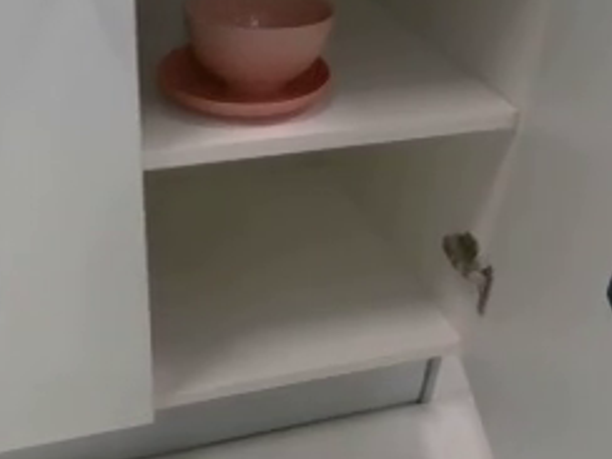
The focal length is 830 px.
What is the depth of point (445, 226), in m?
0.914
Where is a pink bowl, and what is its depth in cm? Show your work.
Pixel: (259, 53)
Opposite edges: (191, 40), (324, 40)
Span in pixels = 324 - 191 = 133 px
Physical span ≈ 11.7 cm
Depth = focal length × physical span / span in pixels = 830 × 11.7 / 133 = 73.0 cm
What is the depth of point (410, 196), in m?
0.971
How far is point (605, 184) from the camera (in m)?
0.686
